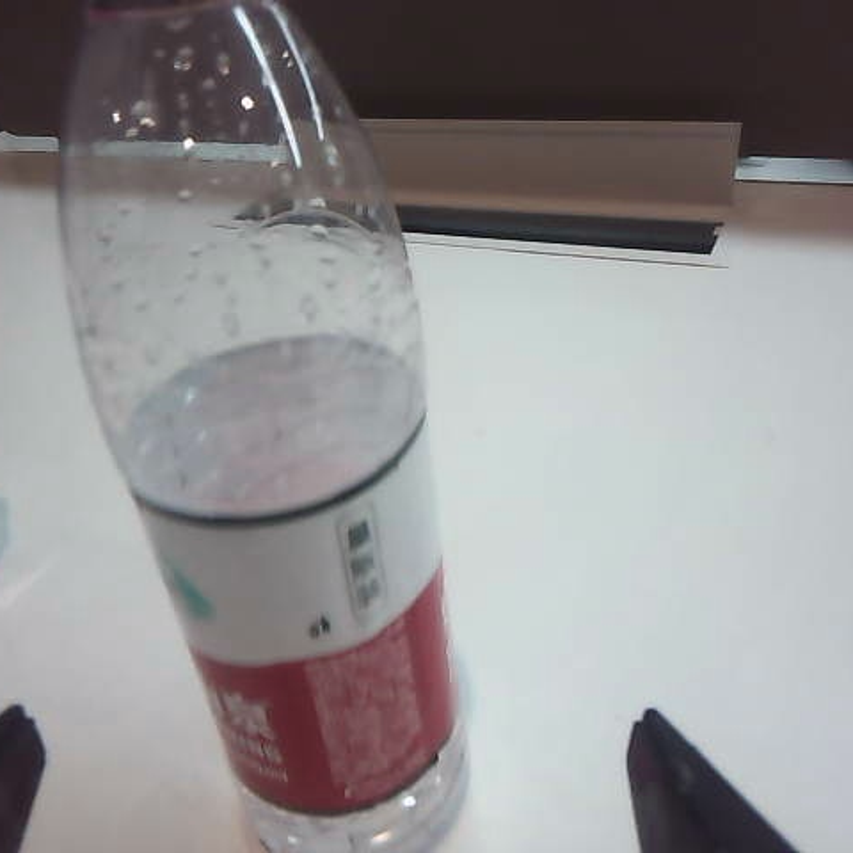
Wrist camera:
Input: Using the camera on my hand, how far up or down is the bottle from where I point? In centimetres, please.
Output: up by 3.0 cm
Input: Does the bottle lie on the left-hand or right-hand side of the gripper?
Output: left
